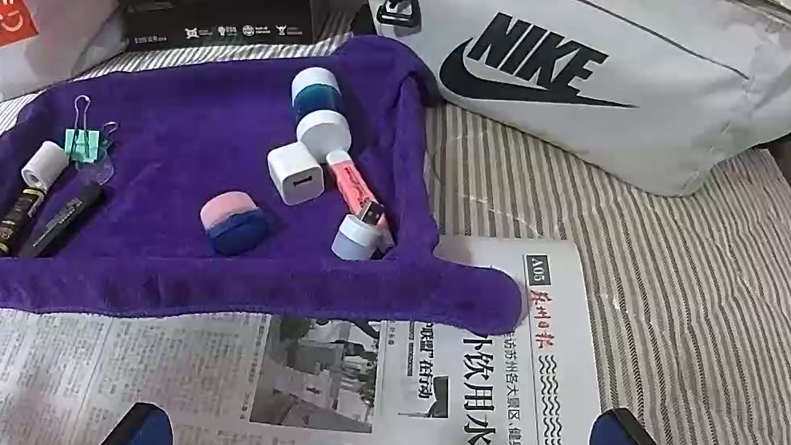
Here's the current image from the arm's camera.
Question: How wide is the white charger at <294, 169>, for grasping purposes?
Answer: Just about 2.9 cm.

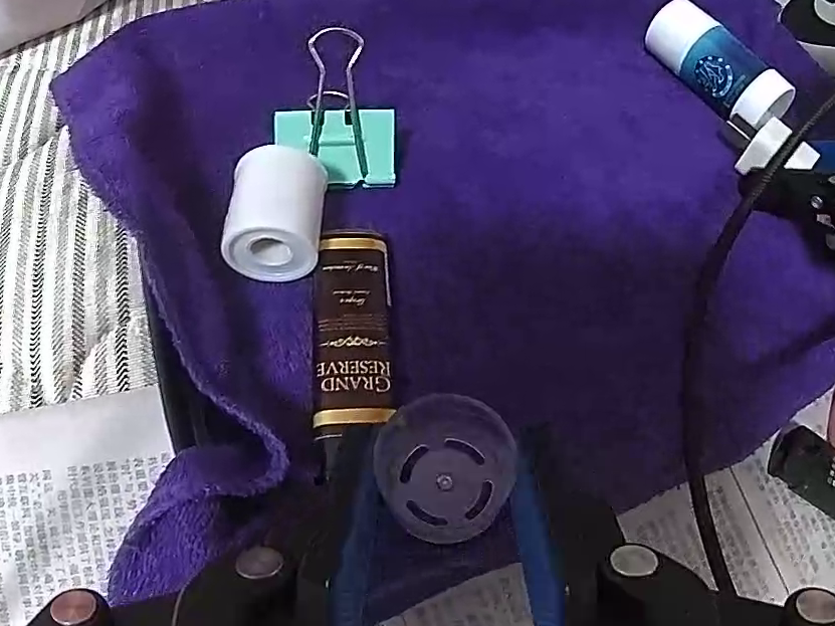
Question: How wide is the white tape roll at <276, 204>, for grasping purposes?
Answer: Just about 2.7 cm.

